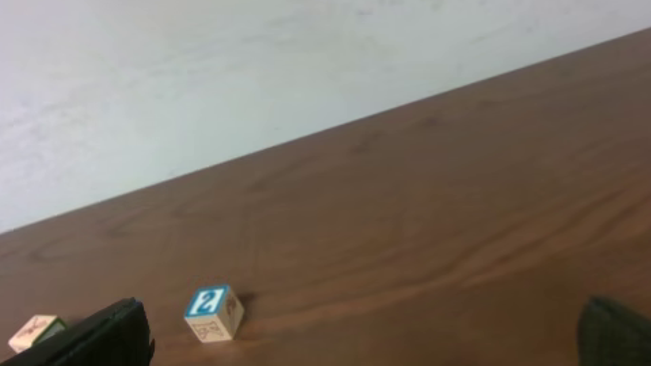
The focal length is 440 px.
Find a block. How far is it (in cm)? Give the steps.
Pixel: (214, 312)
Opposite edges: (198, 290), (232, 337)
Size in pixels = √((232 − 198)² + (337 − 290)²) = 58 px
Actual size ≈ 4.6 cm
Distance = focal length × actual size / size in pixels = 440 × 4.6 / 58 = 34.9 cm
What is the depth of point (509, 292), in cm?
30.1
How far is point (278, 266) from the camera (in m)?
0.398
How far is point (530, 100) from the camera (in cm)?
51.9
